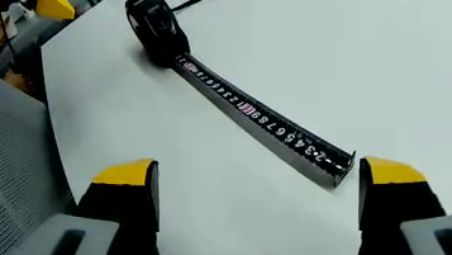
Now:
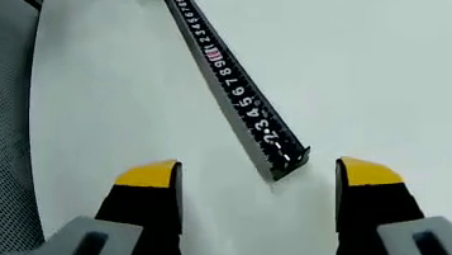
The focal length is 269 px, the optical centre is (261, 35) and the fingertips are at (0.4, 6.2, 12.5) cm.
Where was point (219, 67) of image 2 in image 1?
[257, 118]
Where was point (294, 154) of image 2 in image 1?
[344, 162]
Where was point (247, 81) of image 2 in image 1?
[285, 122]
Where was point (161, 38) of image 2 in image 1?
[189, 107]
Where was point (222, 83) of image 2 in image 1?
[265, 129]
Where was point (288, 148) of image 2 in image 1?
[337, 160]
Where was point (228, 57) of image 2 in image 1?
[261, 108]
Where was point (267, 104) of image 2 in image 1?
[309, 134]
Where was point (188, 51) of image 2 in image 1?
[219, 111]
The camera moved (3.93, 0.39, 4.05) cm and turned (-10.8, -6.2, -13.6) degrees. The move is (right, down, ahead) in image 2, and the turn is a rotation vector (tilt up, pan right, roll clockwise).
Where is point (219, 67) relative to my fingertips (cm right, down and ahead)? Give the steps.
In image 1: (257, 118)
Lens distortion: small
With the camera's turn undone = (257, 118) rotated by (10.8, 6.2, 13.6) degrees = (273, 66)
Shift in x = 273 - 219 = 54 px
Pixels from centre = 273 - 261 = 12 px
Depth = (focal length * move right - pixels from centre * move ahead) / shift = (269 * 3.93 - 12 * 4.05) / 54 = (1057.17 - 48.6) / 54 = 1008.57 / 54 = 18.7 cm
Right of the camera = (x - centre x) * depth / focal length = (219 - 261) * 18.7 / 269 = -2.9 cm
Down from the camera = (y - centre y) * depth / focal length = (67 - 35) * 18.7 / 269 = 2.2 cm
Offset = (right, down, depth) - fingertips = (-2.9, 2.2, 18.7) - (0.4, 6.2, 12.5) = (-3.3, -4.0, 6.2) cm
Between the fingers? no
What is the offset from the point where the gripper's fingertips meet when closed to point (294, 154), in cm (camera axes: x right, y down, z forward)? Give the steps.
In image 1: (344, 162)
Lens distortion: too large to triangulate
Depth ~ 14.0 cm
Right of the camera ~ 1.9 cm
Down from the camera ~ 6.6 cm
Offset = (right, down, depth) - fingertips = (1.9, 6.6, 14.0) - (0.4, 6.2, 12.5) = (1.5, 0.4, 1.5) cm
Between the fingers? maybe
